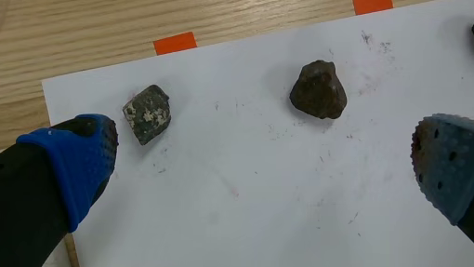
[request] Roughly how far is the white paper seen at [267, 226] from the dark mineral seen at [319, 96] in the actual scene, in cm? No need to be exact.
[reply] 7 cm
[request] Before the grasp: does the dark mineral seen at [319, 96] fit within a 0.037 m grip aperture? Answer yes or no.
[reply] yes
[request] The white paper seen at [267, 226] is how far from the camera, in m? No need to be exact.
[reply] 0.18 m
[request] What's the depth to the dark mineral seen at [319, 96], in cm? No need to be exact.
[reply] 17 cm
